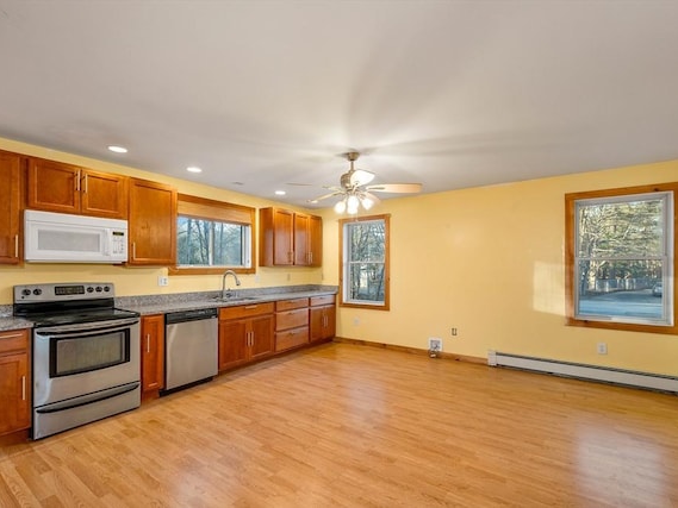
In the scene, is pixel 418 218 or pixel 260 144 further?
pixel 418 218

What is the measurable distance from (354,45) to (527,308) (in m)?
3.94

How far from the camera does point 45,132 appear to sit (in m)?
2.75

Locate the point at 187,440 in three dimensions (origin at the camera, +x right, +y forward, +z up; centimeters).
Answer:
(-115, 258, -142)

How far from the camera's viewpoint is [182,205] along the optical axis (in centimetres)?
428

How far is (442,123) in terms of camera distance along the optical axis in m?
2.62

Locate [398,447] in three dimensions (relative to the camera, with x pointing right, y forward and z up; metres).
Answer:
(0.43, 2.52, -1.42)

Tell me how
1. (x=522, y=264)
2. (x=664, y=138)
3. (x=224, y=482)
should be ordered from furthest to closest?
(x=522, y=264)
(x=664, y=138)
(x=224, y=482)

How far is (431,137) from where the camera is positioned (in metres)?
2.91

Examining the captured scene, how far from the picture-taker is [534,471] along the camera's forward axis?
2251mm

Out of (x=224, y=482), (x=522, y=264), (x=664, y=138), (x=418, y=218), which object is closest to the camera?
(x=224, y=482)

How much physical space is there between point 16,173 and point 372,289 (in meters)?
4.62

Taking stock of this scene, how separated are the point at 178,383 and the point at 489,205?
14.3 ft

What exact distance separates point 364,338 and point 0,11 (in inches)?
208

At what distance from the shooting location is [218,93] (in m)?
2.17

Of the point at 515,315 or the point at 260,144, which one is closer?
the point at 260,144

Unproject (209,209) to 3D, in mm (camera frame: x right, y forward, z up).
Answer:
(-1756, 4593, 595)

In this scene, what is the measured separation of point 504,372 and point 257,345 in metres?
3.15

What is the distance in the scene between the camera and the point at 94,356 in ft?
9.40

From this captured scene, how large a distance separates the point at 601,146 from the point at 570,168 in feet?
2.35

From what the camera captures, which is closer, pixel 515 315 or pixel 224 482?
pixel 224 482

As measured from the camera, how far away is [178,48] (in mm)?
1716

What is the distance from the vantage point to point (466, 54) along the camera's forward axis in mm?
1778
